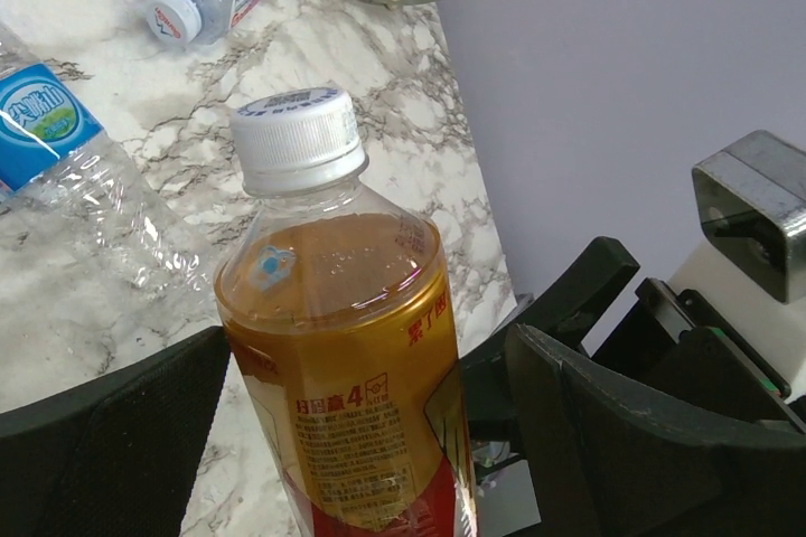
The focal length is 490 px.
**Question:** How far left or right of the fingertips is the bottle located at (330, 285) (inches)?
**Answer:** 0.3 inches to the left

